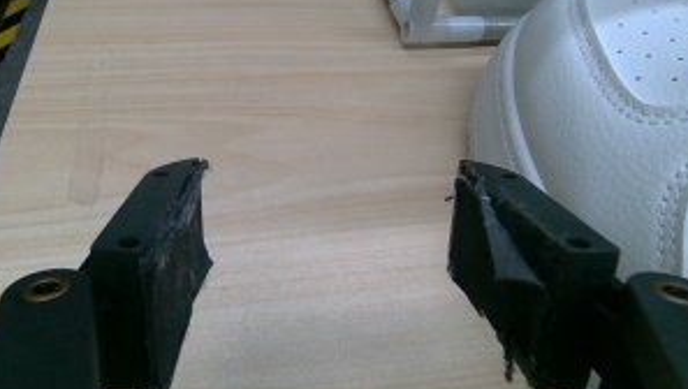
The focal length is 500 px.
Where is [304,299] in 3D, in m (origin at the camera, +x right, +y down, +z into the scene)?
(-0.012, 0.030, 0.143)

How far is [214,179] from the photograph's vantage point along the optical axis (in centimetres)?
16.7

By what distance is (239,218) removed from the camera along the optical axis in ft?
0.52

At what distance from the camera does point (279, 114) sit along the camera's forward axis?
0.629 ft

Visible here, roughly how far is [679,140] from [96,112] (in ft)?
0.59

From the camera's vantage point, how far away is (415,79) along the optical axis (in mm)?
217

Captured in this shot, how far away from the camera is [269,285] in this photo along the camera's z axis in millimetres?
144

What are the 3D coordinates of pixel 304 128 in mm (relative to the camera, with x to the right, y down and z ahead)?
(-15, -25, 188)

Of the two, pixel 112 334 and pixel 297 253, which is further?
pixel 297 253

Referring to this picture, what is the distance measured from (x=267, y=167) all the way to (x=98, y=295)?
10.7 cm

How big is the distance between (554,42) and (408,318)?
3.67 inches

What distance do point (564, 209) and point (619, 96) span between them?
67 mm

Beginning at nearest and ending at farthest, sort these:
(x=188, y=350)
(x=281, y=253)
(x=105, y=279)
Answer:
(x=105, y=279)
(x=188, y=350)
(x=281, y=253)

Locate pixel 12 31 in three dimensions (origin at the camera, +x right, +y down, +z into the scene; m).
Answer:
(-0.825, -0.407, 1.148)

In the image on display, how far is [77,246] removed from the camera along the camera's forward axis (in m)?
0.14

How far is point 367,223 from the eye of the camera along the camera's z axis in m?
0.16

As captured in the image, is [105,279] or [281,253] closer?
[105,279]

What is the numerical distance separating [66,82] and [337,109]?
0.11 m

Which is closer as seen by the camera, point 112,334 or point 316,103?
point 112,334

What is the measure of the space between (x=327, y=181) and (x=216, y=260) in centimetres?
4.8

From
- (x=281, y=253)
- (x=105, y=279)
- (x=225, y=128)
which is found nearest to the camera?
(x=105, y=279)

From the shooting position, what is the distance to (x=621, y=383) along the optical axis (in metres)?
0.07

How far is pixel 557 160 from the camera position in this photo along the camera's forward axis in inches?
5.60
